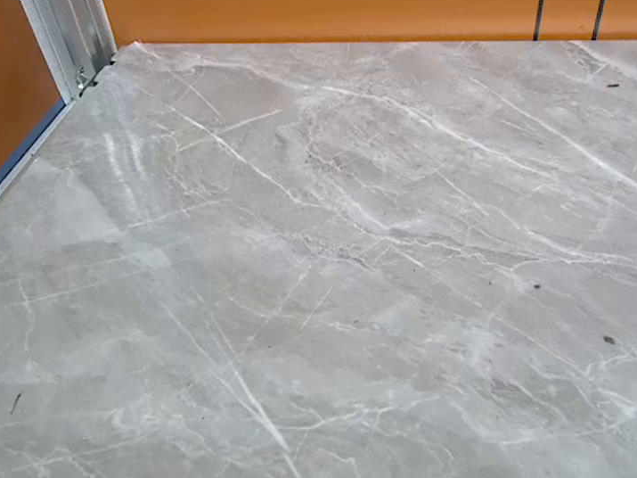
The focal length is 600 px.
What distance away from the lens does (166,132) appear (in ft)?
1.215

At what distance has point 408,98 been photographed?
0.366 meters

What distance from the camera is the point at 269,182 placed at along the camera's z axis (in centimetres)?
32.3

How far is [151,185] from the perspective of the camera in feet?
1.093

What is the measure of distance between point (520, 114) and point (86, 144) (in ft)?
0.836

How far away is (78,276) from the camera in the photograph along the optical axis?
28.4 centimetres

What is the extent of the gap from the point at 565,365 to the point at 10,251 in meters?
0.265

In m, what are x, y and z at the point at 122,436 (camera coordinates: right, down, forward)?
(-0.073, 0.069, 0.217)

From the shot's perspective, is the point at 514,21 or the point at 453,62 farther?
the point at 514,21

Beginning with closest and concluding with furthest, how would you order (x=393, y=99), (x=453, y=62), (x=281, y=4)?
(x=393, y=99) < (x=453, y=62) < (x=281, y=4)

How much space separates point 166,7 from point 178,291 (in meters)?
0.289

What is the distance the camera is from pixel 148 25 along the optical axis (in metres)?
0.495

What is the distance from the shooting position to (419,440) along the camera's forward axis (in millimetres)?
203

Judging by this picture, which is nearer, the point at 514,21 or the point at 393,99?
the point at 393,99

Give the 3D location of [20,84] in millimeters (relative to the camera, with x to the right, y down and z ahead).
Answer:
(-219, -104, 450)

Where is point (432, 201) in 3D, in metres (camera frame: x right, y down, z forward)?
(0.056, -0.016, 0.296)

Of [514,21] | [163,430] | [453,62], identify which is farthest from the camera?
[514,21]

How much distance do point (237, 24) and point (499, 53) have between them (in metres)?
0.201

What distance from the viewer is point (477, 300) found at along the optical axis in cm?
24.6

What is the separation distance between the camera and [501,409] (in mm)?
208

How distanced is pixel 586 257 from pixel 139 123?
26.8cm

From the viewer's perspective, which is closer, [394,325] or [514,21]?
[394,325]

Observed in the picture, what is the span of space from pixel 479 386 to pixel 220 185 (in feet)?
0.568
